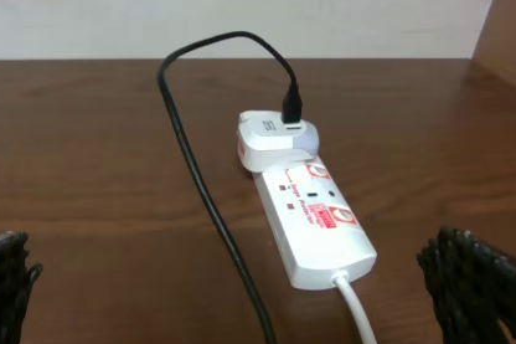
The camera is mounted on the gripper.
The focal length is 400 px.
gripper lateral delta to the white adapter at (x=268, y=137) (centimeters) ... right: 4.1
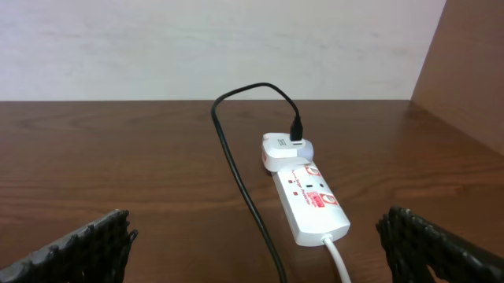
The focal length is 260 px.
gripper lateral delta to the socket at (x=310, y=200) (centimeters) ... right: 7.2
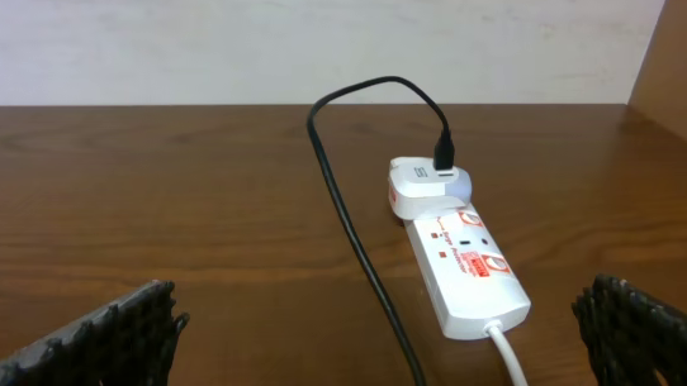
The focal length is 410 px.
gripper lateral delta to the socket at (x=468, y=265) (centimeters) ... right: 7.2
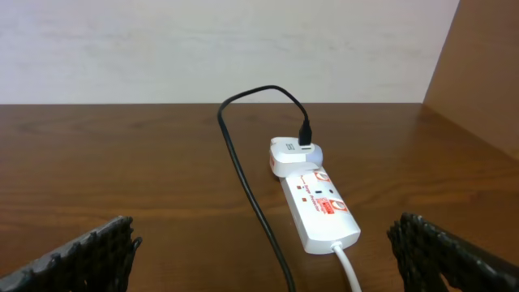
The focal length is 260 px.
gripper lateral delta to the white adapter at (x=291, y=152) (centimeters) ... right: 4.3
